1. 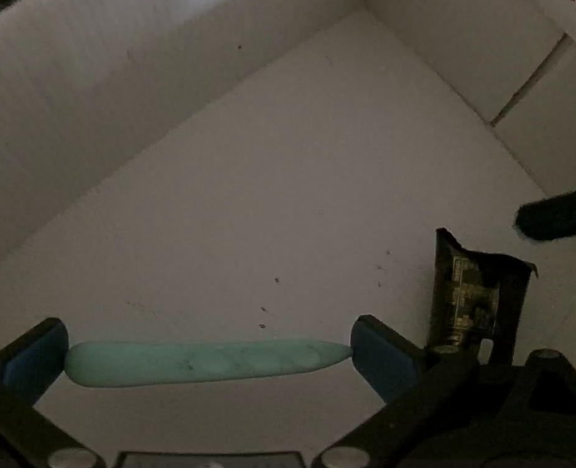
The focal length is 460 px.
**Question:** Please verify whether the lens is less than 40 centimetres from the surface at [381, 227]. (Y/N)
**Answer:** Y.

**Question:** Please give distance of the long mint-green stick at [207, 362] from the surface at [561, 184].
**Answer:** Approximately 19 centimetres.

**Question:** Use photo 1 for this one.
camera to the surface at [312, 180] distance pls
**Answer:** Approximately 21 centimetres.

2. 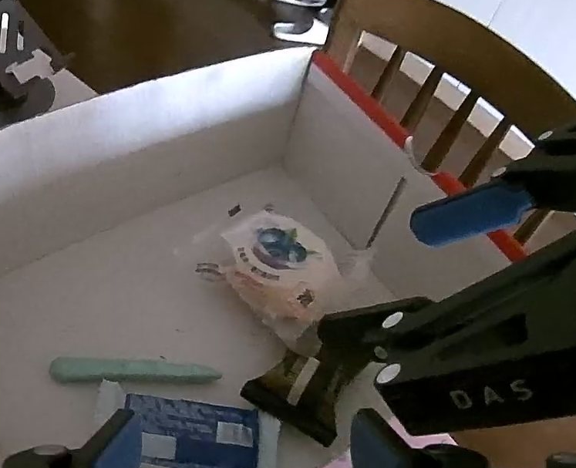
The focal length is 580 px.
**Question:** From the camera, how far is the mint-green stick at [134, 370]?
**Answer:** Approximately 30 centimetres.

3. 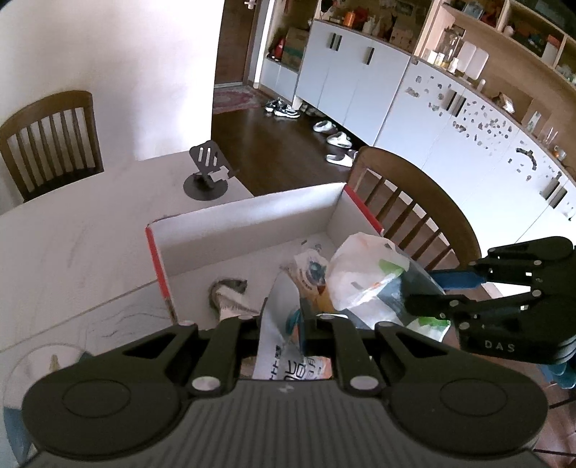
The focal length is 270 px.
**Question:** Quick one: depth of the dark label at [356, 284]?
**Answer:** Approximately 19 centimetres.

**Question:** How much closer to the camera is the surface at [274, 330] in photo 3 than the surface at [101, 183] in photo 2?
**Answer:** 23 centimetres.

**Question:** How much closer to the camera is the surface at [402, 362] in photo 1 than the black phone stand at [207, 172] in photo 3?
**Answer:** 32 centimetres.

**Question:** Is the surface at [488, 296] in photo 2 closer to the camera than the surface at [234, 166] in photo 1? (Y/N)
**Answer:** Y.

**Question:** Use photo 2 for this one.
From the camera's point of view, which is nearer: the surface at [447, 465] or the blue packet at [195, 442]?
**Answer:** The surface at [447, 465].

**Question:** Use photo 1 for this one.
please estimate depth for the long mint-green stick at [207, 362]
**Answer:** Approximately 13 centimetres.

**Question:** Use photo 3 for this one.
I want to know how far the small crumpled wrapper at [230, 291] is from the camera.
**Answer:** Approximately 31 centimetres.

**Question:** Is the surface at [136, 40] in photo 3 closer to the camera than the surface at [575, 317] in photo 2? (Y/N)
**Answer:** N.

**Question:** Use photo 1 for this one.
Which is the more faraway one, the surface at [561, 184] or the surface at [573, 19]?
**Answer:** The surface at [561, 184].

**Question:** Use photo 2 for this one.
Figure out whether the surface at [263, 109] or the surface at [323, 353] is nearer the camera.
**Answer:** The surface at [323, 353].

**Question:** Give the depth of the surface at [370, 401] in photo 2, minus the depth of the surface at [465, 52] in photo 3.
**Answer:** -85 centimetres.

